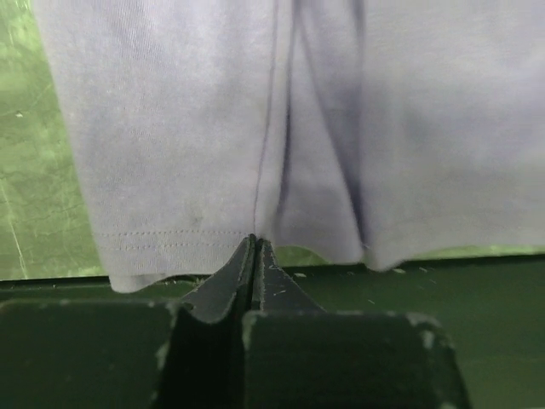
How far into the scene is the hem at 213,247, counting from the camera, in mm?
It's 155 millimeters away.

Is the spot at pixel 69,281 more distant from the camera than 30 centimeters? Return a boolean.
False

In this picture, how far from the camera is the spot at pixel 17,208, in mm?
Somewhere near 153 millimeters.

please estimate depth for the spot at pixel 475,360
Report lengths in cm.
The depth is 20 centimeters.

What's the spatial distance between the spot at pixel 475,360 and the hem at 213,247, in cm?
It comes to 18 centimeters.

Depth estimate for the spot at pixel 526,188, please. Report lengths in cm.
It's roughly 15 centimeters from the lens.

